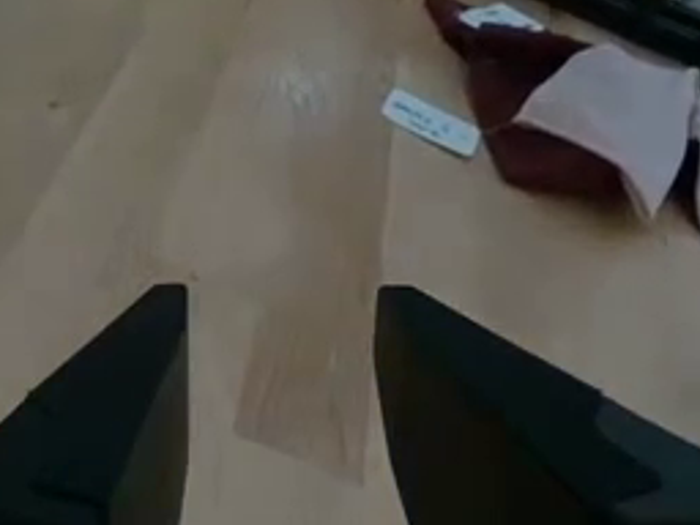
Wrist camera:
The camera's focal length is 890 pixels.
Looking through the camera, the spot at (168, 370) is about 82 mm away.
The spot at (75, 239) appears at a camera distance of 292 mm.
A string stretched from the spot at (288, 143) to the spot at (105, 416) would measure 323 mm.
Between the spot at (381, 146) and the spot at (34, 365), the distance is 215 mm.
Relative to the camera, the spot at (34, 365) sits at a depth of 251 mm.
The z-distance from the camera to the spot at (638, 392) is 369 mm.
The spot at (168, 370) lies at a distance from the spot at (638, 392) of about 315 mm.
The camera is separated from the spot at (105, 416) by 71 mm.
